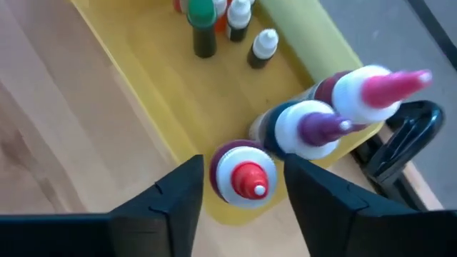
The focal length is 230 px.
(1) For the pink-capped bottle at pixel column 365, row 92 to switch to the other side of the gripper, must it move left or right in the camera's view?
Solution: left
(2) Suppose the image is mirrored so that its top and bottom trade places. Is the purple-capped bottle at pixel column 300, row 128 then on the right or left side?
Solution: right
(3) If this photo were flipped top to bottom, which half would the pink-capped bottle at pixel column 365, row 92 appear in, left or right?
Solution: right
